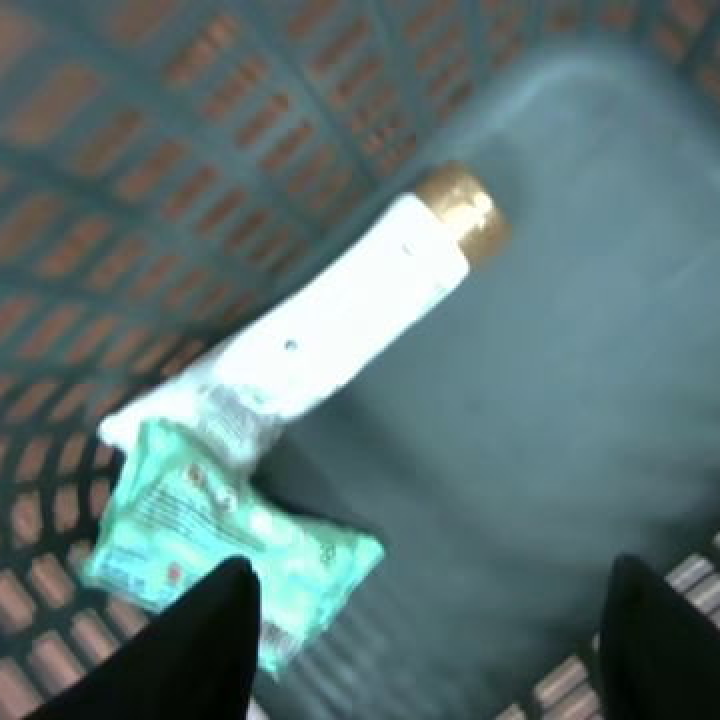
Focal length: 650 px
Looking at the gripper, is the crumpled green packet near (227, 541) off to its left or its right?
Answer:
left
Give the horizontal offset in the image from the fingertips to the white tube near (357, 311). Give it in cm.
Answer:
2.7 cm to the left
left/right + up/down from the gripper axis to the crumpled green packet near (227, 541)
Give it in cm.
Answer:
8.8 cm to the left / 13.2 cm down
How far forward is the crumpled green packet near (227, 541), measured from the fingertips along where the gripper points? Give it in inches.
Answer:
6.3 in
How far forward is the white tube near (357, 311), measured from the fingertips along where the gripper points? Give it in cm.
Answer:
19.9 cm
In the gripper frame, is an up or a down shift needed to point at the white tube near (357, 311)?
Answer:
down
